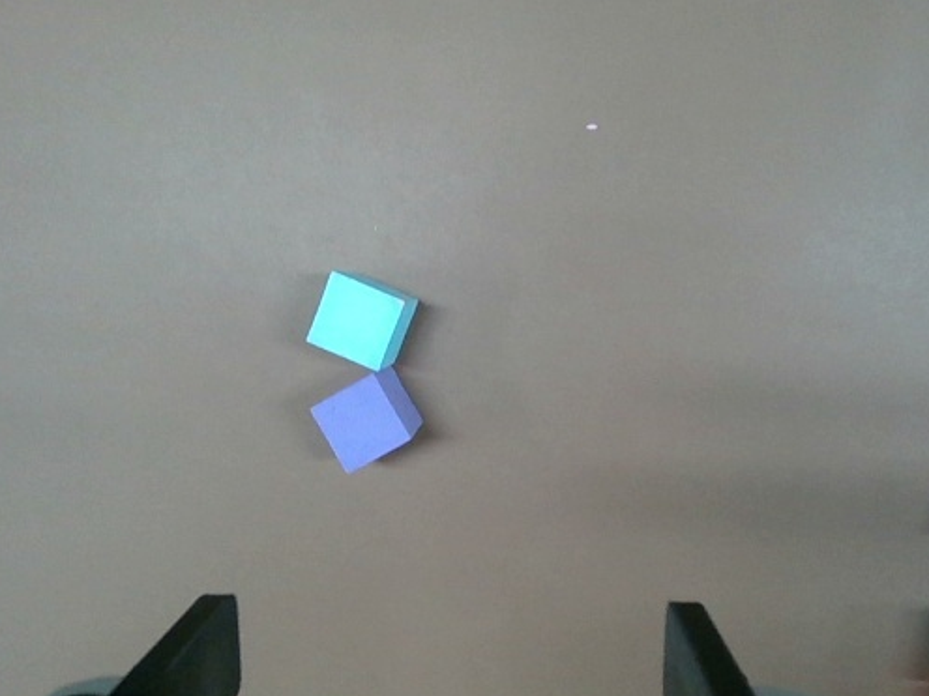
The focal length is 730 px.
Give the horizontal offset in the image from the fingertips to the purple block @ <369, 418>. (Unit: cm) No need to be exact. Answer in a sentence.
With respect to the gripper tips, the lateral displacement of the purple block @ <369, 418> is 9 cm left.
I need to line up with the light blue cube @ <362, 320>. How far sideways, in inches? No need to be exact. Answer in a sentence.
Measured sideways from the fingers, the position of the light blue cube @ <362, 320> is 4 in left.
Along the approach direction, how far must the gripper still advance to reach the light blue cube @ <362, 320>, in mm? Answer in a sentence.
Measured along the approach axis, the fingertips are short of the light blue cube @ <362, 320> by 401 mm.
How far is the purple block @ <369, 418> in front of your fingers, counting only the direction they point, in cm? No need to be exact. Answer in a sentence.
To be level with the purple block @ <369, 418>, the gripper must still advance 40 cm.
